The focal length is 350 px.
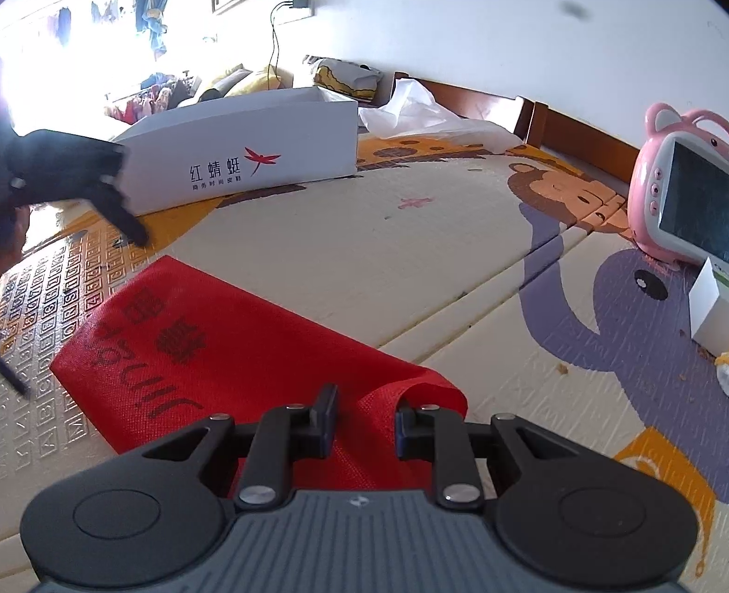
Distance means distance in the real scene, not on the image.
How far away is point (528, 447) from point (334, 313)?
16.3 centimetres

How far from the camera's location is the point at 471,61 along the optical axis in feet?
2.158

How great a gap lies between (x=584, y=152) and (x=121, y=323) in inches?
28.85

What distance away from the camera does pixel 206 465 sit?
0.062 m

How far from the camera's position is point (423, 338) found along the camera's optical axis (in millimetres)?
207

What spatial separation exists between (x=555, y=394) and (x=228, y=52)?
234.3 cm

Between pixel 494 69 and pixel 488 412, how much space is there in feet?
2.545

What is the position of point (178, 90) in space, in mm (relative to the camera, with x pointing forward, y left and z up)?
(2084, 1453, 1644)

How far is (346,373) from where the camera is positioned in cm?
15.0

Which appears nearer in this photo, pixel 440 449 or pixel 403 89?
pixel 440 449

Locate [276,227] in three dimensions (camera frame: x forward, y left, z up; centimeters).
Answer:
(30.7, 8.1, 6.4)

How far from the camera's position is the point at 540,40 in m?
0.504

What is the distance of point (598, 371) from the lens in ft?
0.605

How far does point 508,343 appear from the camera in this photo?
204mm

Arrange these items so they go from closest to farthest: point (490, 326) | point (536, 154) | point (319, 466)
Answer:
1. point (319, 466)
2. point (490, 326)
3. point (536, 154)

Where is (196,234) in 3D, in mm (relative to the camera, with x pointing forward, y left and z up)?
(298, 159, 60)

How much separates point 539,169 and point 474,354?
0.441 metres

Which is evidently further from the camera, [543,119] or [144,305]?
[543,119]

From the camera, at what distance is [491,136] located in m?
0.508

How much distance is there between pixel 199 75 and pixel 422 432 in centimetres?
302.7

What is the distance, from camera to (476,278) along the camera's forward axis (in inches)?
10.08

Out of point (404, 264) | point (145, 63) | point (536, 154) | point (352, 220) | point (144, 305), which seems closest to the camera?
point (144, 305)

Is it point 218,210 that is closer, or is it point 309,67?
point 218,210
